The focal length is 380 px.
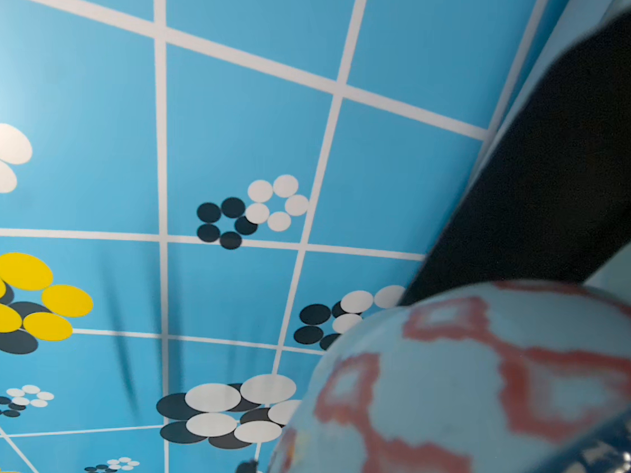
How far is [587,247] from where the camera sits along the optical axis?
0.370ft

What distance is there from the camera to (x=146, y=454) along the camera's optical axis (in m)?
0.408

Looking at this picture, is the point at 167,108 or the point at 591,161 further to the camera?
the point at 167,108

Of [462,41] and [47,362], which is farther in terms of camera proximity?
[47,362]

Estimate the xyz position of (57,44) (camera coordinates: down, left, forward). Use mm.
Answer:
(-76, 109, 149)

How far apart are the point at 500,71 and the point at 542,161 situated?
0.135m

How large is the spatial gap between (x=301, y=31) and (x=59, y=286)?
0.207 metres

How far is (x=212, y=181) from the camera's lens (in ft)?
0.672

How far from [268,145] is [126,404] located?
285mm

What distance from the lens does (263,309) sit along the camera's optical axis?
0.922ft

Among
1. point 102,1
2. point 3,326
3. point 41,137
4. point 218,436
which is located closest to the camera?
point 102,1

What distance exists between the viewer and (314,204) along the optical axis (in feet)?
0.753

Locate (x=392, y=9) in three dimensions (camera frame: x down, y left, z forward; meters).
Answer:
(-0.089, -0.031, 0.175)

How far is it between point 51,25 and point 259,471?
52.1 centimetres

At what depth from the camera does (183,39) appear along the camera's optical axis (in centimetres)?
16.0

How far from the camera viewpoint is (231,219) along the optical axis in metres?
0.223

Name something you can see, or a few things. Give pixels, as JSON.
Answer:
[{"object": "half-hidden bowl", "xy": [456, 434]}]

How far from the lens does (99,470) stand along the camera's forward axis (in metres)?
0.411
